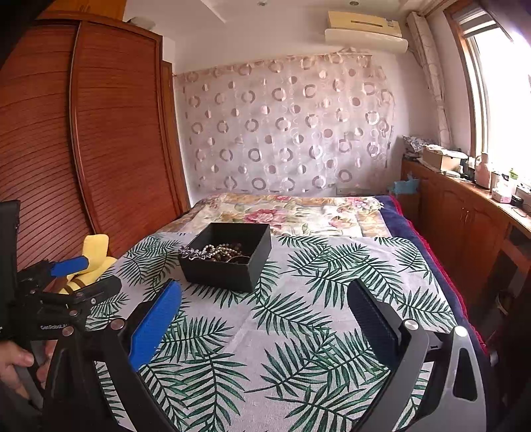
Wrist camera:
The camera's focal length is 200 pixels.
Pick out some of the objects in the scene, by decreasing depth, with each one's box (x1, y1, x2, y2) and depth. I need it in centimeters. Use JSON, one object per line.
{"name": "patterned curtain", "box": [178, 52, 395, 196], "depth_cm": 184.0}
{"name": "floral blanket", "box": [159, 193, 390, 237], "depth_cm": 114.6}
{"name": "black open box", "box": [179, 223, 271, 292], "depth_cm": 39.4}
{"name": "floral blanket", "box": [88, 233, 456, 432], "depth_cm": 20.1}

